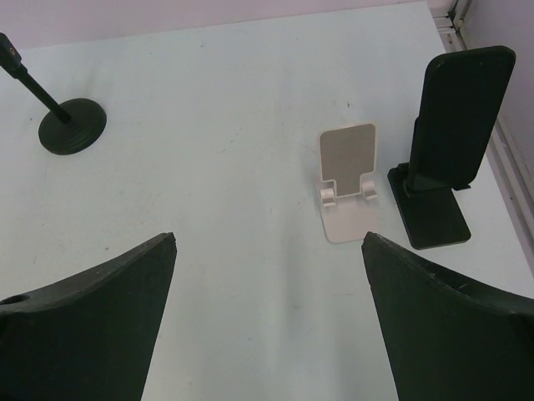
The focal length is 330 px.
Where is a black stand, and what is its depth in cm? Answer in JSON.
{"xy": [434, 220], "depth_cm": 40.0}
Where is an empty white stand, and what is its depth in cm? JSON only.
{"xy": [346, 179], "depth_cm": 37.9}
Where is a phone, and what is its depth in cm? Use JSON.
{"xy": [463, 117], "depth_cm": 31.2}
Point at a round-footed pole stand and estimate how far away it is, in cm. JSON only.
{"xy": [71, 125], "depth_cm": 53.2}
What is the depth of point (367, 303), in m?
0.372
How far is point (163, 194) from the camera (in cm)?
47.1
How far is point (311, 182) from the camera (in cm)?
45.1
